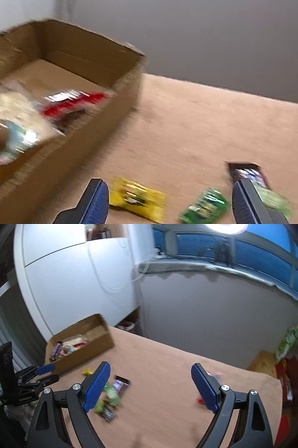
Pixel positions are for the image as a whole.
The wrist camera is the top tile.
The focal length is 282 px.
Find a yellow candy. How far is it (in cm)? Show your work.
Location: (137, 198)
Opposite edges: (133, 214), (143, 185)
Span in pixels = √((143 - 133)² + (214 - 185)²) = 31 px
Actual span ≈ 2.5 cm
Distance from the camera = focal length × actual span / span in pixels = 282 × 2.5 / 31 = 22.7 cm
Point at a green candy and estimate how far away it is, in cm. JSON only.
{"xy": [205, 209], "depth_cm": 22.7}
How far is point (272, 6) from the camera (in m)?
0.72
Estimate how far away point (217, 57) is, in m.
0.81
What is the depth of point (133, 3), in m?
0.72
